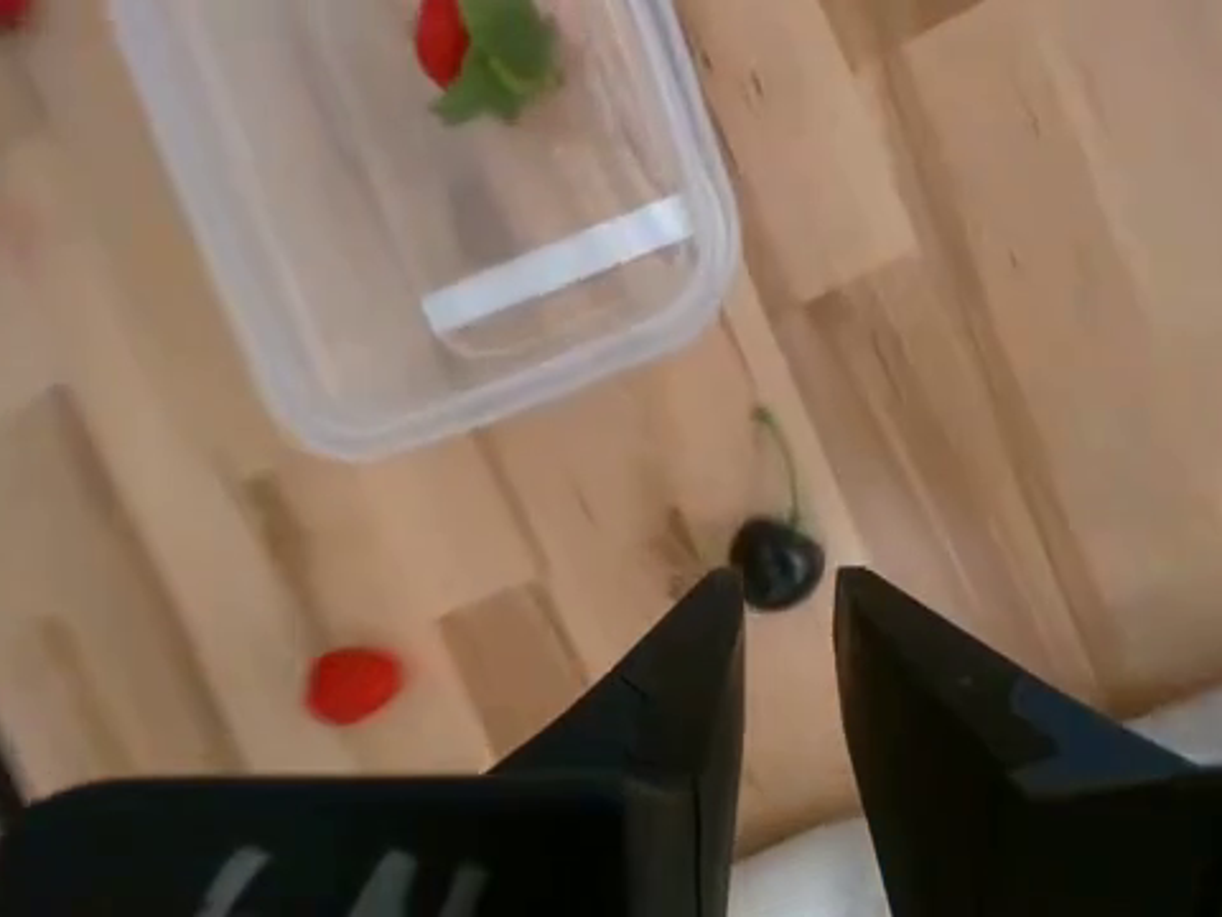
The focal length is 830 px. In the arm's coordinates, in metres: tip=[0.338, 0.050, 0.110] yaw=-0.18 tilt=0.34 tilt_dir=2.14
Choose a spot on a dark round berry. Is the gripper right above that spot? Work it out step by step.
Dark round berry: pixel (775, 561)
Spot straight below the gripper: (860, 480)
Error right in the picture ≈ -0.022 m
Error up in the picture ≈ -0.021 m
Picture right, in the arm's axes = (cos(yaw), sin(yaw)) = (cos(-0.18), sin(-0.18)) = (0.984, -0.179)
Picture up, in the arm's axes = (-sin(yaw), cos(yaw)) = (0.179, 0.984)
Move = error right * picture right + error up * picture up = -0.022 * (0.984, -0.179) + (-0.021) * (0.179, 0.984) = (-0.025, -0.017) m
Goal = tip + move = (0.338, 0.050) + (-0.025, -0.017) = (0.313, 0.033) m
Distance to move = sqrt((-0.025)^2 + (-0.017)^2) = 0.030 m
Lined up (within 0.02 m)? 0.030 >= 0.02, so no
